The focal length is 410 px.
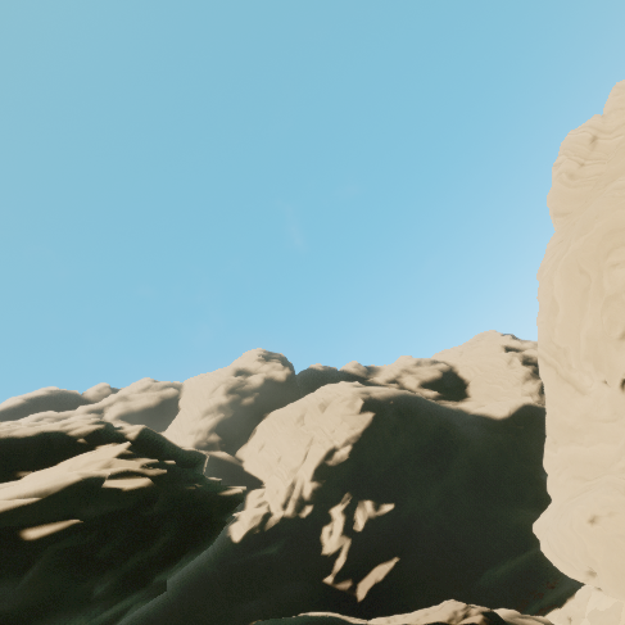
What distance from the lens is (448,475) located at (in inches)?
2403

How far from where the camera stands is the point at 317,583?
150 feet

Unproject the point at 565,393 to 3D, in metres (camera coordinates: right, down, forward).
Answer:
(20.15, 6.64, 33.01)

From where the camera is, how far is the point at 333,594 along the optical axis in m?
43.6

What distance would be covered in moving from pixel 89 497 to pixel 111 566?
62.4 inches

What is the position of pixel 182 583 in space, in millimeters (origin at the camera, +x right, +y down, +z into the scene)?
(-14743, 30858, 43733)

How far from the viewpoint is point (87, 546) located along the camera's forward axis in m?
8.25

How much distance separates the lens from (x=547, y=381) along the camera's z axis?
34.3 metres

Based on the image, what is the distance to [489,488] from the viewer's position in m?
60.8

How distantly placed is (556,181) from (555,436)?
971 inches

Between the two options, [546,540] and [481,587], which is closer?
[546,540]

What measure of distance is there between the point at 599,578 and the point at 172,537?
30.7 metres

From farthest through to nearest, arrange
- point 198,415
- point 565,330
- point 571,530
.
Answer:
point 198,415, point 565,330, point 571,530

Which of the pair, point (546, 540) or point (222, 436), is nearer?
point (546, 540)

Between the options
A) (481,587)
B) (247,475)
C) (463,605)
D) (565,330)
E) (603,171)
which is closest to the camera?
(463,605)

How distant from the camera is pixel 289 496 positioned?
54167mm

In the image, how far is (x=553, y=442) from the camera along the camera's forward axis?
33.7 metres

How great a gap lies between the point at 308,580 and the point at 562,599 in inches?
1145

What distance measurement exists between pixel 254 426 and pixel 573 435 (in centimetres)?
5260

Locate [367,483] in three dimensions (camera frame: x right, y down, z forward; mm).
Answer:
(7492, 23587, 54679)

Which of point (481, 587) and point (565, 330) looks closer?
point (565, 330)

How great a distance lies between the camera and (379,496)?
53.2m

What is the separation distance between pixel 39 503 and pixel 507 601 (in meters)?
59.0
